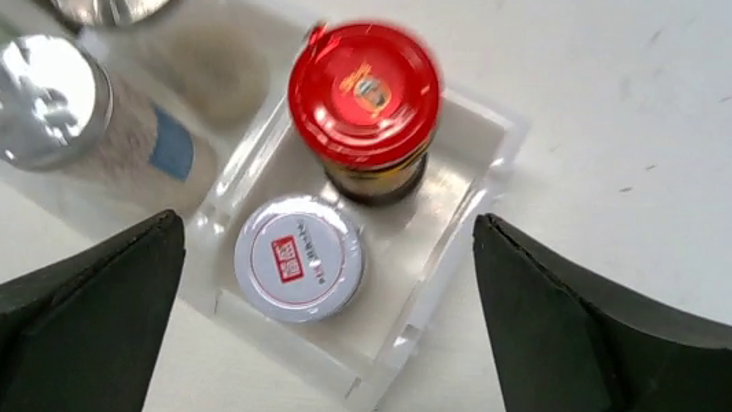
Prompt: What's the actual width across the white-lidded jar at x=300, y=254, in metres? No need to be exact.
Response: approx. 0.06m

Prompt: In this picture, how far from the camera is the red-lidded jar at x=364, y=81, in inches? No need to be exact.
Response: approx. 9in

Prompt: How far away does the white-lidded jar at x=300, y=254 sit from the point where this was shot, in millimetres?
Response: approx. 251mm

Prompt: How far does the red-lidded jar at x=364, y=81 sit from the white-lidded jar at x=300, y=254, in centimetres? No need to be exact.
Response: approx. 9cm

